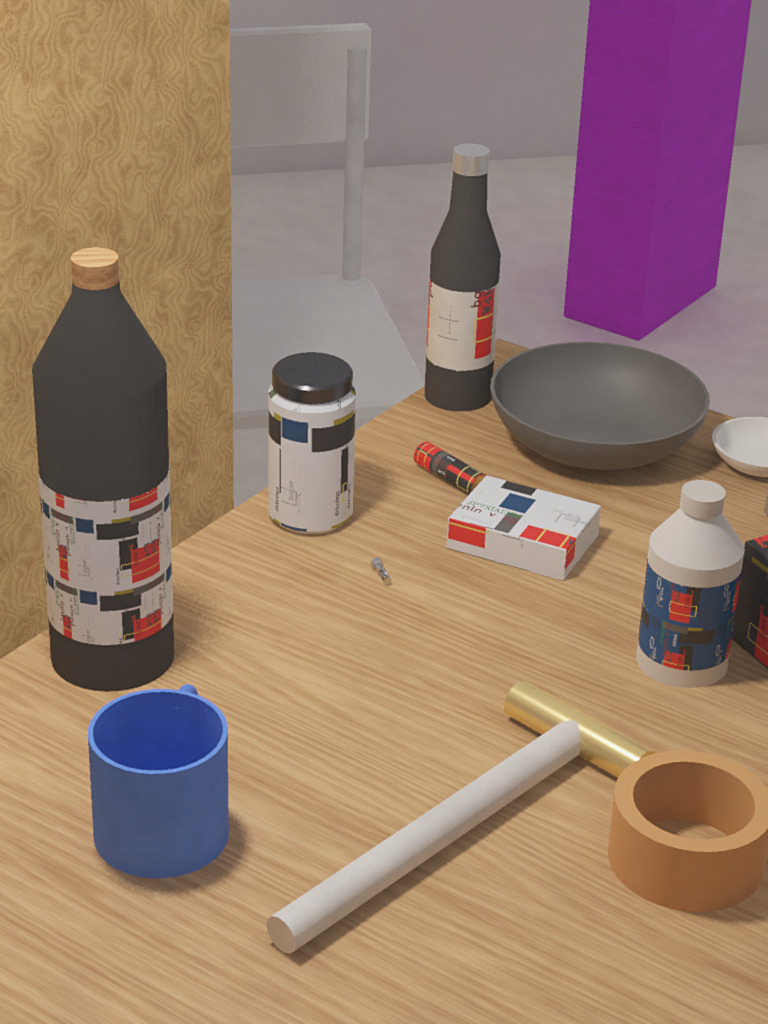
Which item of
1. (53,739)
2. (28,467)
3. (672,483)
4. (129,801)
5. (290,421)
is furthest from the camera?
(28,467)

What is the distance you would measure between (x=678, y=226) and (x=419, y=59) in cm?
93.7

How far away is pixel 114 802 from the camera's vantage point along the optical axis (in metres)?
1.258

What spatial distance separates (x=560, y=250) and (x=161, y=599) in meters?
3.061

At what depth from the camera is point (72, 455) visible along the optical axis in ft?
4.424

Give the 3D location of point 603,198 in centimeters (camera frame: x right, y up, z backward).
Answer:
(41.8, 59.6, -393.0)

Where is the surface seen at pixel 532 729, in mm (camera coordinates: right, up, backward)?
(102, -150, -1422)

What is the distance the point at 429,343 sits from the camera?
1798mm

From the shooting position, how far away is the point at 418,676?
4.827ft

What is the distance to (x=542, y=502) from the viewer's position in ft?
5.339

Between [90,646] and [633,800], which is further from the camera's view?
[90,646]

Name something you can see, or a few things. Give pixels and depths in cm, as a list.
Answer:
- bottle (690,591): 142.7 cm
- hammer (460,810): 130.8 cm

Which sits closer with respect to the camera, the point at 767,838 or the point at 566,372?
the point at 767,838

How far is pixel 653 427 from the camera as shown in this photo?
178.3cm

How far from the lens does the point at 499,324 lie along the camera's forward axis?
4068 mm

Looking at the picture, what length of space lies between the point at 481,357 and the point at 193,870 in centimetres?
65.0

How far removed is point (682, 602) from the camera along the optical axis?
1.434 meters

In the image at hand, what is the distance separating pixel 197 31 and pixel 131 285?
249 mm
